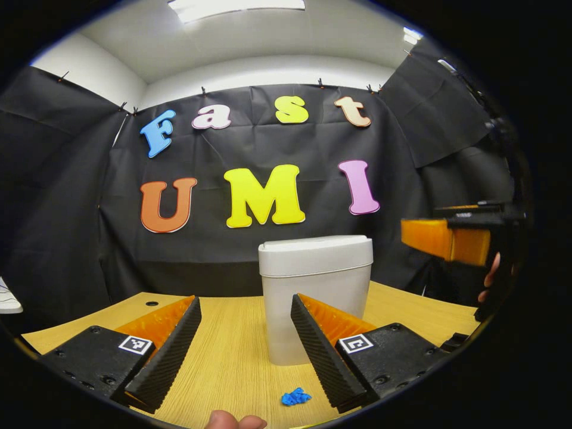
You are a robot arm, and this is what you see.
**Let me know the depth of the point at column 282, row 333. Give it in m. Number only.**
0.256

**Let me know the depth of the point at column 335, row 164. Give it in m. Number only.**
0.890

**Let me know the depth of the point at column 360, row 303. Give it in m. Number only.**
0.270

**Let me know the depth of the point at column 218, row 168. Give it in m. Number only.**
0.818

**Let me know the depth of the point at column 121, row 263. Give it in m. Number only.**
0.614

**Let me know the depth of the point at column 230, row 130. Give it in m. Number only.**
0.861

